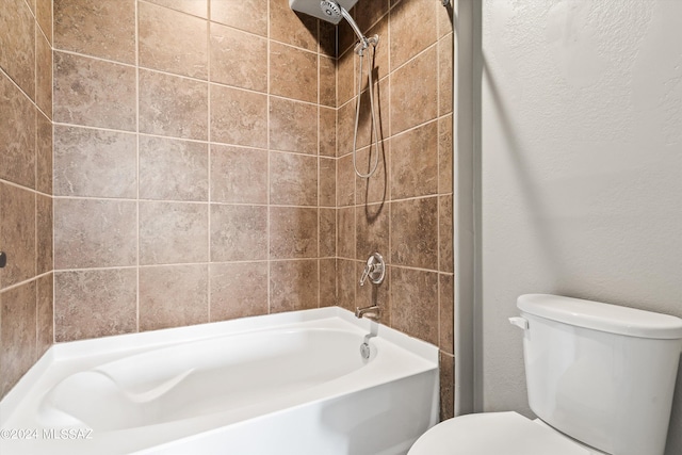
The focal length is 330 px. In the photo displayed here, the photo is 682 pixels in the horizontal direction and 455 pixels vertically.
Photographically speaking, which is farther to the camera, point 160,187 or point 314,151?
point 314,151

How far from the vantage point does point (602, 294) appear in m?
0.89

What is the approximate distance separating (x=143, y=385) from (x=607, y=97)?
6.27ft

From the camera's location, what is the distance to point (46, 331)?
1273mm

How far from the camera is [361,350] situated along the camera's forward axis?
1551mm

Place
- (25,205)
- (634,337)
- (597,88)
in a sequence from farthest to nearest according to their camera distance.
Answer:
1. (25,205)
2. (597,88)
3. (634,337)

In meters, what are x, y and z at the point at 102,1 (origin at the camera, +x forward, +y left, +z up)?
(1.40, 1.02, 0.97)

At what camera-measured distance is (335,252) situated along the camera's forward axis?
1949 millimetres

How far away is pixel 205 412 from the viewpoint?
4.69ft

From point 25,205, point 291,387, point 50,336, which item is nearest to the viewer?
point 25,205

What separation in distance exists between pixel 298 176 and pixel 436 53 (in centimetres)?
92

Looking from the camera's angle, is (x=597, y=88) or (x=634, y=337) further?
(x=597, y=88)

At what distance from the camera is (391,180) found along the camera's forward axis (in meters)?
1.51

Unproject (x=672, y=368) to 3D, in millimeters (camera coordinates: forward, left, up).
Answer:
(712, -726, -308)

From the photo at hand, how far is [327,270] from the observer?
6.33ft

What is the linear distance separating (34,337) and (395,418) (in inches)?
51.7

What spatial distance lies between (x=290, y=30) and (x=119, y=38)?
0.83 meters

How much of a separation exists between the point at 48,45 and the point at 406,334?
186cm

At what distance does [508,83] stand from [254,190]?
4.04ft

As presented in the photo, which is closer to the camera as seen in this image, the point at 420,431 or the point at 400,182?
the point at 420,431

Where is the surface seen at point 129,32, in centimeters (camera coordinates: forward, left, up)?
(144, 94, 86)

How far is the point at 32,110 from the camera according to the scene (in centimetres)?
111

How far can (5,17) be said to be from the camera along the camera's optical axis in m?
0.92
